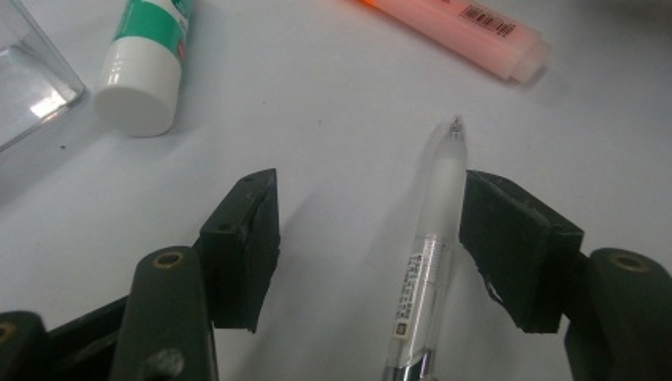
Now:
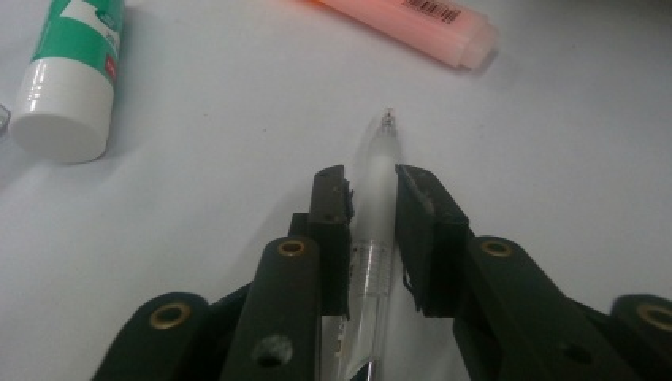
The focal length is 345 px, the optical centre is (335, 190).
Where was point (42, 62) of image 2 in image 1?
[124, 40]
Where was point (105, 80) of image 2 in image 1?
[176, 61]
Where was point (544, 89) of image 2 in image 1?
[591, 107]
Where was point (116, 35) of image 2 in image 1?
[186, 22]
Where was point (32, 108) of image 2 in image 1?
[115, 81]
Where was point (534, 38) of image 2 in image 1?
[583, 58]
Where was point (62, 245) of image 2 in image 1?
[127, 210]
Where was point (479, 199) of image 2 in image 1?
hidden
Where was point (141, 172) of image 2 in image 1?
[202, 150]
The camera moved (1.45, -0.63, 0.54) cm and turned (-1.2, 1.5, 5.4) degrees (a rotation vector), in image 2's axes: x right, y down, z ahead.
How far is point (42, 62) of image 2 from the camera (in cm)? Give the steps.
Match in image 1: (124, 40)
Lens distortion: small
With the camera's turn undone = (124, 40) rotated by (1.2, -1.5, -5.4) degrees = (95, 50)
Disparity in x = 95 - 42 = 53 px
Pixels from centre = 95 - 335 = -240 px
Depth = (focal length × move right - pixels from centre × move ahead) / disparity = (345 × 1.45 - (-240) × 0.54) / 53 = (500.25 - (-129.6)) / 53 = 629.85 / 53 = 11.9 cm
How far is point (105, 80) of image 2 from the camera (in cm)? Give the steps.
Match in image 1: (176, 61)
Lens distortion: small
With the camera's turn undone = (176, 61) rotated by (1.2, -1.5, -5.4) degrees = (152, 67)
Disparity in x = 152 - 105 = 47 px
Pixels from centre = 152 - 335 = -183 px
Depth = (focal length × move right - pixels from centre × move ahead) / disparity = (345 × 1.45 - (-183) × 0.54) / 47 = (500.25 - (-98.82)) / 47 = 599.07 / 47 = 12.7 cm
